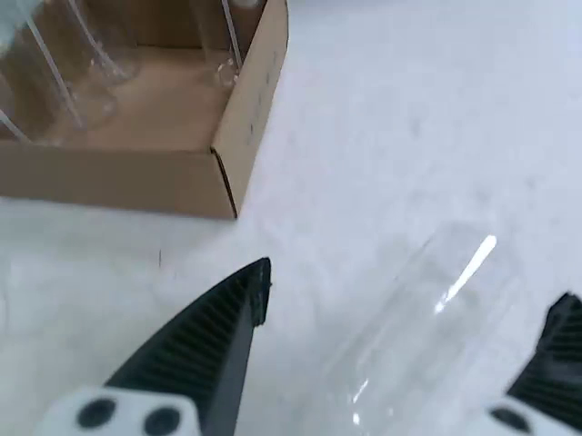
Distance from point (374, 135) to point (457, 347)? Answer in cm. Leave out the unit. 14.3
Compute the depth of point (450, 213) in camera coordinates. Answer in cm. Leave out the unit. 22.6
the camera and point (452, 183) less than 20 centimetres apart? no
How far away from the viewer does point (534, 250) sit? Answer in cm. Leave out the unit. 21.1
